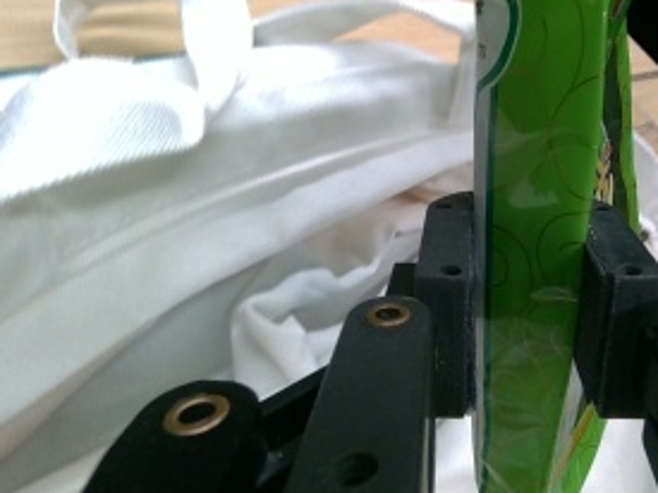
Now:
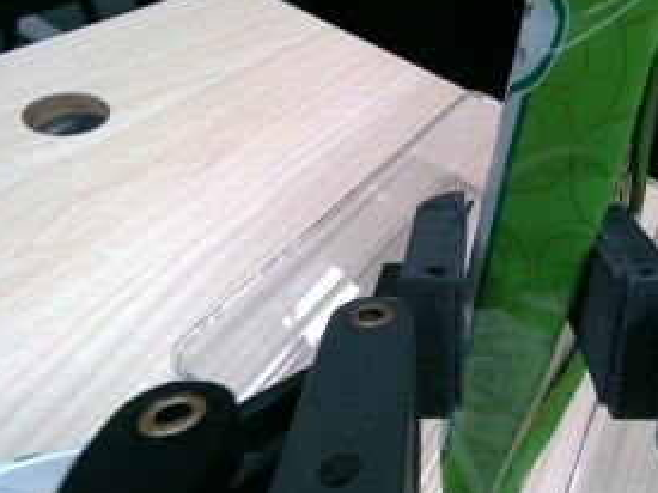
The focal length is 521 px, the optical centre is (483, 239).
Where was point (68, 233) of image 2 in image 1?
[408, 26]
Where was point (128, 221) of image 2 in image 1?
[443, 38]
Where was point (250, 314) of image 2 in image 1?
hidden
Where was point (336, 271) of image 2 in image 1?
hidden
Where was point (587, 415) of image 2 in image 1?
out of view
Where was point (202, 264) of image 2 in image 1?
hidden
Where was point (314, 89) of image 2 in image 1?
hidden
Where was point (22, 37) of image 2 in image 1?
out of view
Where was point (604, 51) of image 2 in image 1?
moved
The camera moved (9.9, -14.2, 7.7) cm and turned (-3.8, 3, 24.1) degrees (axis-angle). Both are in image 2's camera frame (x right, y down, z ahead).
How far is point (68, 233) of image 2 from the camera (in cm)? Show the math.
Same point in image 1: (408, 26)
Lens distortion: small
Without the rotation = (408, 26) rotated by (3.8, -3, -24.1) degrees = (287, 40)
Parallax in x = 287 - 68 = 219 px
Pixels from centre = 287 - 483 = -196 px
Depth = (focal length · move right - pixels from centre · move ahead) / parallax = (521 · 9.9 - (-196) · 7.7) / 219 = (5157.9 - (-1509.2)) / 219 = 6667.1 / 219 = 30.4 cm
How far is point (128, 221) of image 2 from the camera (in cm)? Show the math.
Same point in image 1: (443, 38)
Lens distortion: small
Without the rotation = (443, 38) rotated by (3.8, -3, -24.1) degrees = (326, 37)
Parallax in x = 326 - 128 = 198 px
Pixels from centre = 326 - 483 = -157 px
Depth = (focal length · move right - pixels from centre · move ahead) / parallax = (521 · 9.9 - (-157) · 7.7) / 198 = (5157.9 - (-1208.9)) / 198 = 6366.8 / 198 = 32.2 cm
